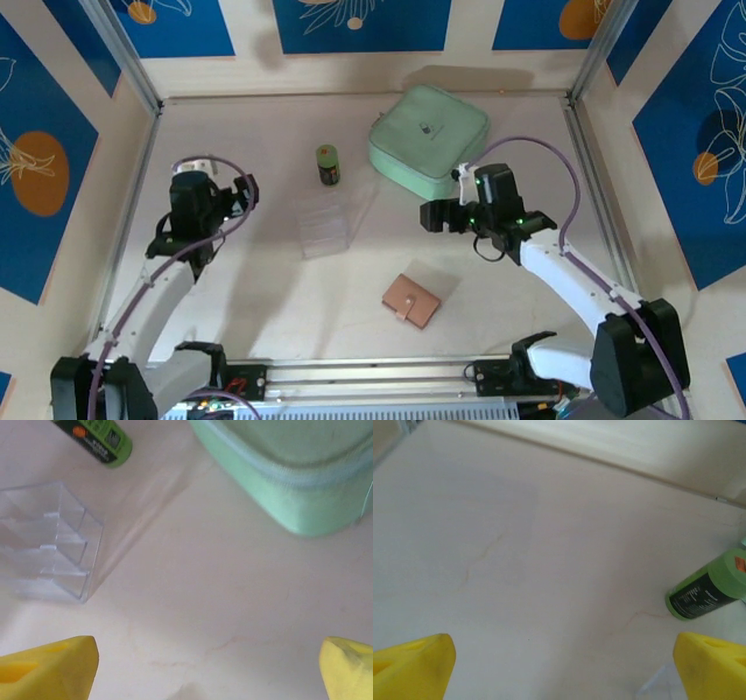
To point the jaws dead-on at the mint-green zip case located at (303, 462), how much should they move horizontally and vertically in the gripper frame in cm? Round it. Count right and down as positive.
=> [+5, -6]
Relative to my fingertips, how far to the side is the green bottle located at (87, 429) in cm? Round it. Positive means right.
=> -13
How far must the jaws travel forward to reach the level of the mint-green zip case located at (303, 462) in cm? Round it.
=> 8
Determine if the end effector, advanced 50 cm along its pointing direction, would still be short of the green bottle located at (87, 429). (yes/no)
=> No.
